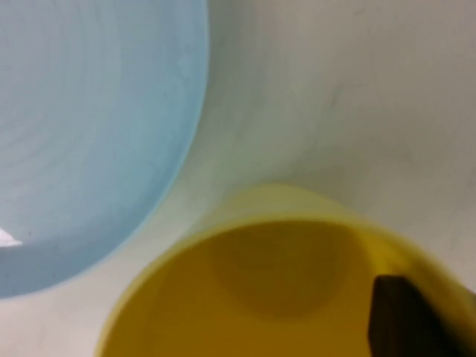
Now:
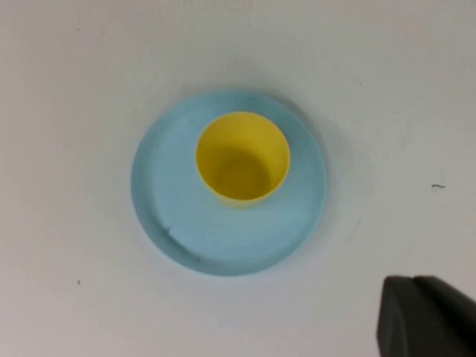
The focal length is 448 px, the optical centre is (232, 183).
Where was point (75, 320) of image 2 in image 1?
out of view
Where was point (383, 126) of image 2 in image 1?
out of view
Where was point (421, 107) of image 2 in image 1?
out of view
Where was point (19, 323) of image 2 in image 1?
out of view
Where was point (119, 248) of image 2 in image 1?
out of view
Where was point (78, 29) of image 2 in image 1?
out of view
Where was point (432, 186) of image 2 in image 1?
out of view
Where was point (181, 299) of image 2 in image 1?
out of view
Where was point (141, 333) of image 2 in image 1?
out of view
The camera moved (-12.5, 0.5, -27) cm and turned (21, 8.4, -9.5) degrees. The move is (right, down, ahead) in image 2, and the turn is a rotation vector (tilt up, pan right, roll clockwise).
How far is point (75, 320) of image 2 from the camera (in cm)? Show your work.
Match in image 1: out of view, so can't triangulate
Depth by eye ~ 41.8 cm
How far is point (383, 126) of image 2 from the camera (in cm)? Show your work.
Match in image 1: out of view, so can't triangulate
Depth by eye ~ 47.8 cm
